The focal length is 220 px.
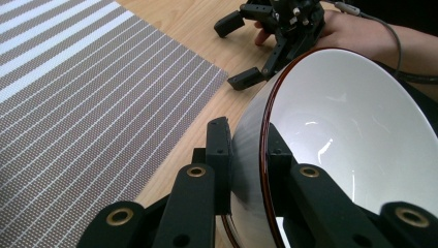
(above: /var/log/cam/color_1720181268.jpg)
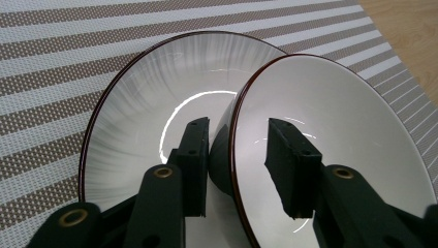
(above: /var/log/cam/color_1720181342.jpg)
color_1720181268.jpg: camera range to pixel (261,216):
6.7 cm
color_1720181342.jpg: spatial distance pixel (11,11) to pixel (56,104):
6.9 cm
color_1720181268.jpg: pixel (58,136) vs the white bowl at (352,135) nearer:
the white bowl at (352,135)
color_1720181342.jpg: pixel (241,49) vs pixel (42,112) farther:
pixel (241,49)
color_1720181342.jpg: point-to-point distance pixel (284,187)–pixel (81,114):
12.1 cm
